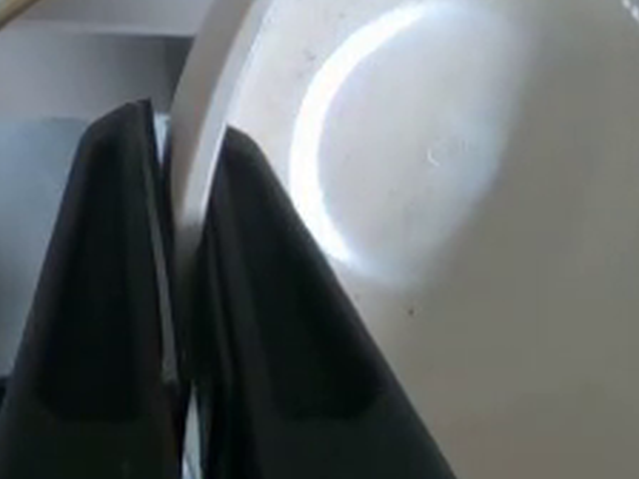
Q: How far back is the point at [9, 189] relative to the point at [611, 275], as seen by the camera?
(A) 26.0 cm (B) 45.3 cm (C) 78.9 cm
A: C
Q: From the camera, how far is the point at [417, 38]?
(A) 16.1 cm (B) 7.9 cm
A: A
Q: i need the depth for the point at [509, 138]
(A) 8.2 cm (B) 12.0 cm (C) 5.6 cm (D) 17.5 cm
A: D
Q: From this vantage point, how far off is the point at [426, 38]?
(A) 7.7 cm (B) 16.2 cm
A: B
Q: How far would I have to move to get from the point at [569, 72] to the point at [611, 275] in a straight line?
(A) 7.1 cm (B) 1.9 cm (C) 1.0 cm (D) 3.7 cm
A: D
